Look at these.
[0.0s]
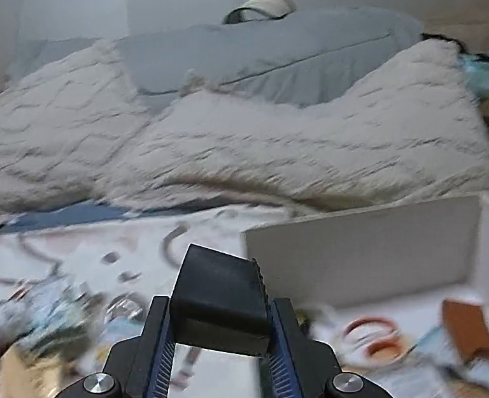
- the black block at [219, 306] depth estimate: 10.5 cm
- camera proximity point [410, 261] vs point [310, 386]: Point [310, 386]
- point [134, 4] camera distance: 113.0 cm
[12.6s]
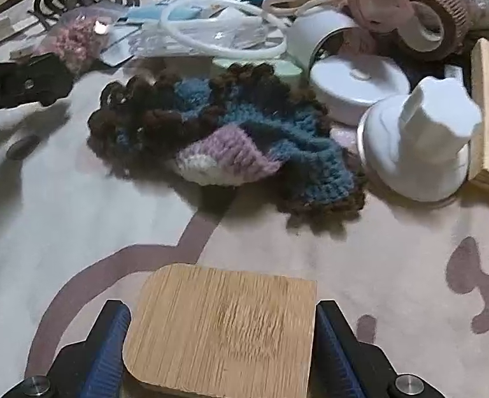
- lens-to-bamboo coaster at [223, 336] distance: 10.5 cm
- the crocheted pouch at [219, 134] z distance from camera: 15.0 cm
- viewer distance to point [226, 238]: 14.8 cm
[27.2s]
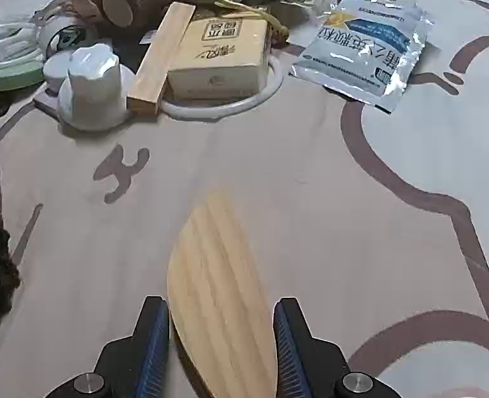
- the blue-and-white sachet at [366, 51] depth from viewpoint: 21.7 cm
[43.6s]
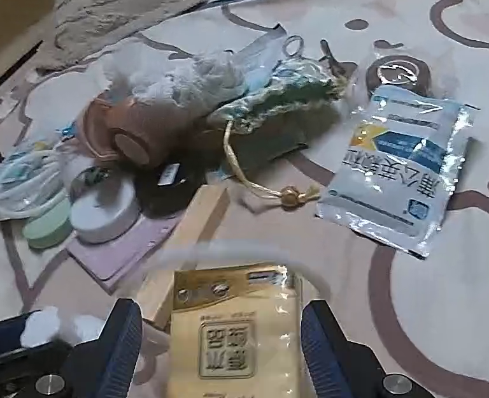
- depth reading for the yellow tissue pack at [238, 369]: 13.5 cm
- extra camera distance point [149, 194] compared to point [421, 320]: 9.9 cm
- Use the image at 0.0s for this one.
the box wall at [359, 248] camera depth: 37.5 cm
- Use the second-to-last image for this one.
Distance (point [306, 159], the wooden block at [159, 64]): 10.4 cm
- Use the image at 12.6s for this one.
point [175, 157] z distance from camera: 16.2 cm
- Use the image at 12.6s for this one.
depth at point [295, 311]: 11.0 cm
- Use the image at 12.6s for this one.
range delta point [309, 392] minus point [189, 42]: -9.8 cm
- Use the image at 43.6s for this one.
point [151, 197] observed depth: 25.1 cm
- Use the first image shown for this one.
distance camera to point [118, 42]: 93.3 cm
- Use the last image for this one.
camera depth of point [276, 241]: 21.2 cm
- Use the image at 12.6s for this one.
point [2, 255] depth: 14.6 cm
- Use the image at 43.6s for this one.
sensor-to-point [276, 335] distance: 13.8 cm
